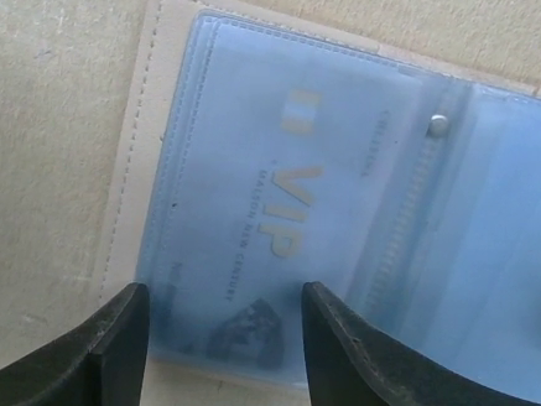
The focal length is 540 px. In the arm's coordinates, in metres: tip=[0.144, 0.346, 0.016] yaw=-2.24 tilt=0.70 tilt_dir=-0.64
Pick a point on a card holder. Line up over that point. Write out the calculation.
Card holder: at (368, 173)
Going straight down, the gripper lands at: (225, 287)
Offset right in the picture ≈ 0.040 m
Offset up in the picture ≈ 0.034 m
Picture right, in the arm's axes = (cos(yaw), sin(yaw)) = (cos(-2.24), sin(-2.24)) = (-0.620, -0.784)
Picture up, in the arm's axes = (-sin(yaw), cos(yaw)) = (0.784, -0.620)
Move = offset right × picture right + offset up × picture up = 0.040 × (-0.620, -0.784) + 0.034 × (0.784, -0.620) = (0.002, -0.052) m
Goal = tip + move = (0.144, 0.346) + (0.002, -0.052) = (0.146, 0.294) m
Length of the move = √(0.002² + (-0.052)²) = 0.052 m
Lined up already (within 0.02 m)? 0.052 ≥ 0.02, so no
